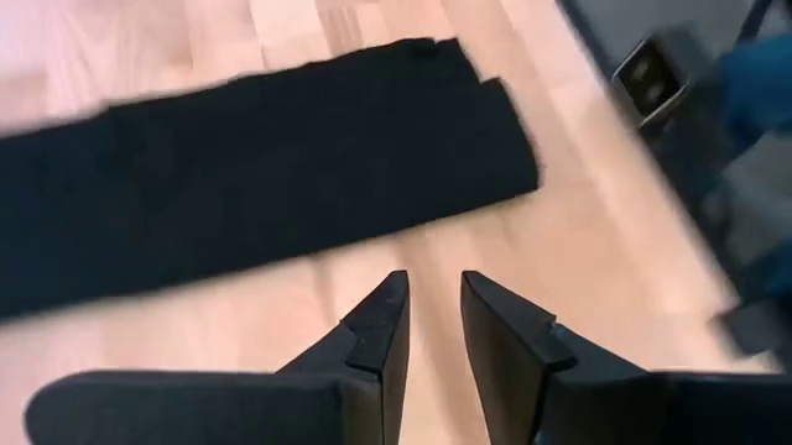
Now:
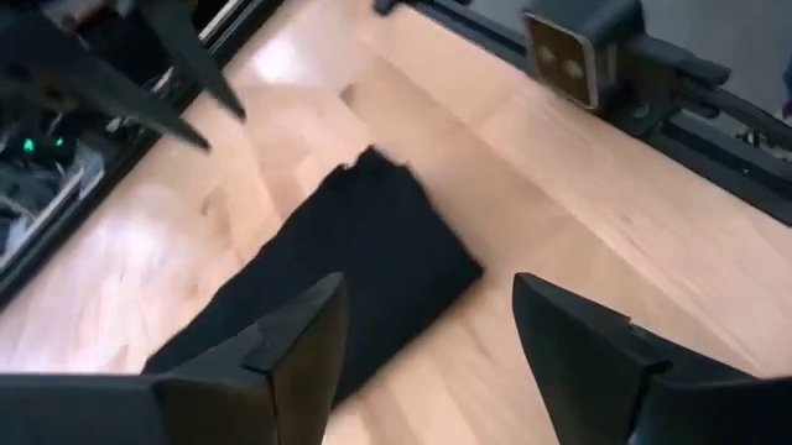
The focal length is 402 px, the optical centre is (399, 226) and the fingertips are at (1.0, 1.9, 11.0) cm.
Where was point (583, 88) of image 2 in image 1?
[648, 111]
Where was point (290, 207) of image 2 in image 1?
[343, 42]
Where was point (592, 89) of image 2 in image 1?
[651, 115]
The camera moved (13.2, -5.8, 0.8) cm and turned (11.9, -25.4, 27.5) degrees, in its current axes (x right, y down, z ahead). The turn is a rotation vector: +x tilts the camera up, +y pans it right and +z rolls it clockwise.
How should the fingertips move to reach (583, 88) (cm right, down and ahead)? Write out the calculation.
Same point in image 1: (648, 111)
Lens distortion: small
With the camera's turn undone = (648, 111) rotated by (-11.9, 25.4, -27.5) degrees = (850, -23)
Parallax in x = 850 - 583 = 267 px
Pixels from centre = 850 - 399 = 451 px
Depth = (focal length * move right - pixels from centre * move ahead) / parallax = (402 * 13.2 - 451 * 0.8) / 267 = (5306.4 - 360.8) / 267 = 4945.6 / 267 = 18.5 cm
Right of the camera = (x - centre x) * depth / focal length = (583 - 399) * 18.5 / 402 = 8.5 cm
Down from the camera = (y - centre y) * depth / focal length = (88 - 226) * 18.5 / 402 = -6.4 cm
Offset = (right, down, depth) - fingertips = (8.5, -6.4, 18.5) - (1.0, 1.9, 11.0) = (7.5, -8.3, 7.5) cm
Between the fingers? no
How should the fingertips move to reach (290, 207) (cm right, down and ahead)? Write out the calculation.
Same point in image 1: (343, 42)
Lens distortion: small
With the camera's turn undone = (343, 42) rotated by (-11.9, 25.4, -27.5) degrees = (461, 136)
Parallax in x = 461 - 290 = 171 px
Pixels from centre = 461 - 399 = 62 px
Depth = (focal length * move right - pixels from centre * move ahead) / parallax = (402 * 13.2 - 62 * 0.8) / 171 = (5306.4 - 49.6) / 171 = 5256.8 / 171 = 30.7 cm
Right of the camera = (x - centre x) * depth / focal length = (290 - 399) * 30.7 / 402 = -8.3 cm
Down from the camera = (y - centre y) * depth / focal length = (207 - 226) * 30.7 / 402 = -1.5 cm
Offset = (right, down, depth) - fingertips = (-8.3, -1.5, 30.7) - (1.0, 1.9, 11.0) = (-9.3, -3.4, 19.7) cm
Between the fingers? no
